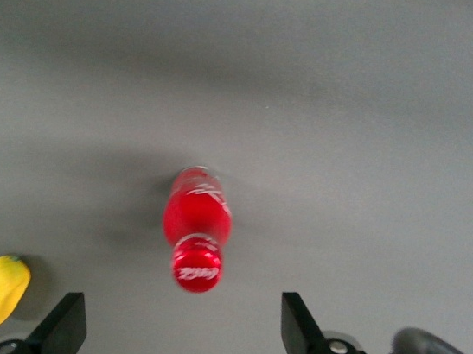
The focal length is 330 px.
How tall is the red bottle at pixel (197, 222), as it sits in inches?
Its top is 7.1 in up.
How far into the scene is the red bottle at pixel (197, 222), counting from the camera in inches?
The depth is 8.0 in.
